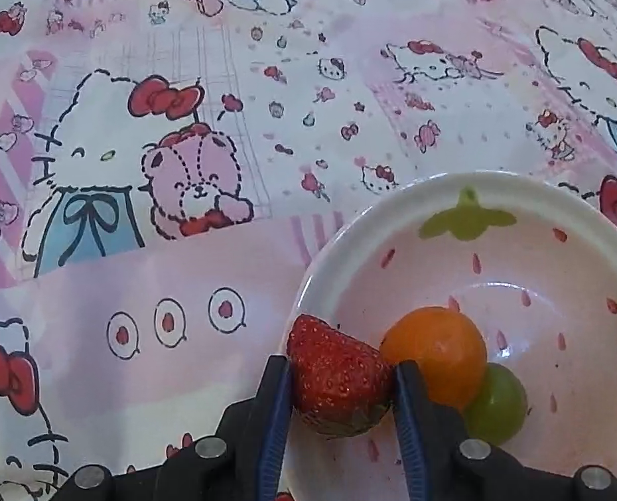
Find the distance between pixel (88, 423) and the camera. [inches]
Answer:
I'd say 5.3 in.
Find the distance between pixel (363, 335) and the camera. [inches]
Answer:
I'd say 6.2 in.
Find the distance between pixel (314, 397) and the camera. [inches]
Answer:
I'd say 4.4 in.
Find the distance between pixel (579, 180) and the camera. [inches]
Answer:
I'd say 7.3 in.
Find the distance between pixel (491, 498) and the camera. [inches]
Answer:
I'd say 2.3 in.
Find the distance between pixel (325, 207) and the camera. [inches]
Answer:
I'd say 6.8 in.
